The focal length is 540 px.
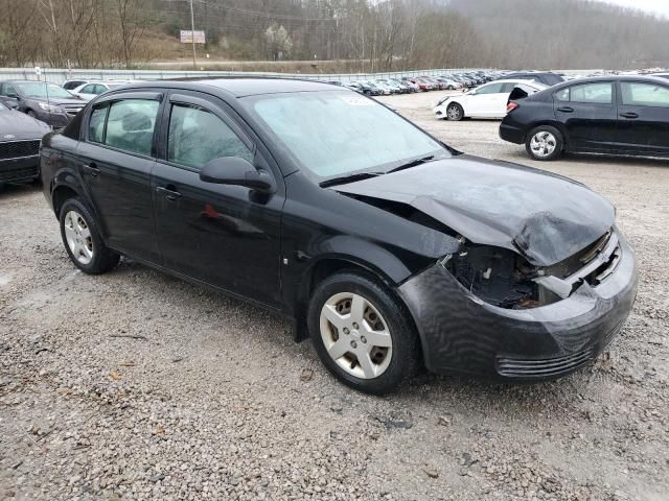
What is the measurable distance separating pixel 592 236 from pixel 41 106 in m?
15.2

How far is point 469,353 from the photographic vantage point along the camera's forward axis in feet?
8.55

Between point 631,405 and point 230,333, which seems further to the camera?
point 230,333

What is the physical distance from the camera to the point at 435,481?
240 centimetres

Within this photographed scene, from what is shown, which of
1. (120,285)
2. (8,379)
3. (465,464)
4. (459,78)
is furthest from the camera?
(459,78)

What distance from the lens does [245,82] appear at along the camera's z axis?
382cm

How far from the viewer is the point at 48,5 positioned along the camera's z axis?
39.8 metres

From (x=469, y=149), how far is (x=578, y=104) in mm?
2858

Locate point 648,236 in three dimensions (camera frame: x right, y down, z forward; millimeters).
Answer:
(3316, -149, 5699)

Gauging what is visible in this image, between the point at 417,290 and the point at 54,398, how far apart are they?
2.12 m

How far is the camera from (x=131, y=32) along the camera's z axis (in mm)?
47781

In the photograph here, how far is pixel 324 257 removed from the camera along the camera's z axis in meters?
2.95

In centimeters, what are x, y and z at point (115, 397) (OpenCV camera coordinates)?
(-124, 83, 304)

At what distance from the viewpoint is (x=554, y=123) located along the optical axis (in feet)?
32.5

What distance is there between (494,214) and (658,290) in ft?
7.75

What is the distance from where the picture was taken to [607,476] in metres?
2.40

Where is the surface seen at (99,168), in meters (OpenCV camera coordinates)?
(-1.84, -0.64, 4.24)

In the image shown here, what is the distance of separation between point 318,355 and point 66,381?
59.1 inches

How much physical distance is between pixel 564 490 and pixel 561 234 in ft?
4.04

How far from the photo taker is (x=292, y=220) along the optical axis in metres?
3.06

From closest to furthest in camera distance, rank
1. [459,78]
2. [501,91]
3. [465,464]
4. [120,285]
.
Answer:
[465,464], [120,285], [501,91], [459,78]

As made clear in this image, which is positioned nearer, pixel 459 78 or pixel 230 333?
pixel 230 333

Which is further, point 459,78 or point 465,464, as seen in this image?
point 459,78
